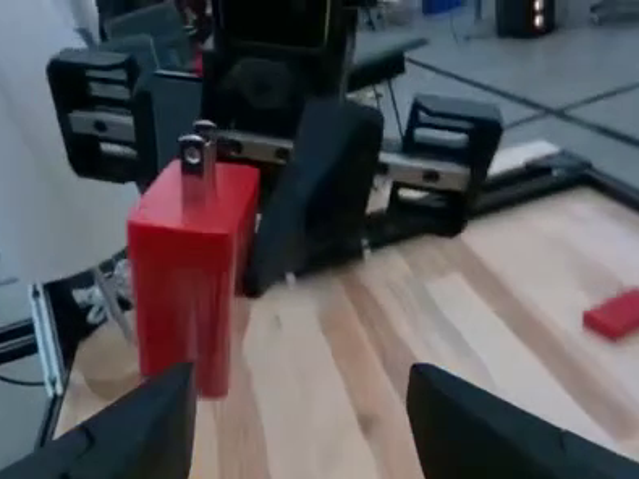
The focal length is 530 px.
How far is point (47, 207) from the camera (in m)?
0.47
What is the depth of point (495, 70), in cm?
411.6
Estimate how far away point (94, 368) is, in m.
0.62
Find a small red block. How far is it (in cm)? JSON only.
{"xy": [636, 308], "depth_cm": 48.4}
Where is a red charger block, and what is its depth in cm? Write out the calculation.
Pixel: (186, 237)
Endpoints: (132, 266), (236, 282)
Apparent span = √((236 - 132)² + (282 - 266)²) = 105 px
Actual span ≈ 2.6 cm
Distance = focal length × actual span / apparent span = 530 × 2.6 / 105 = 13.1 cm
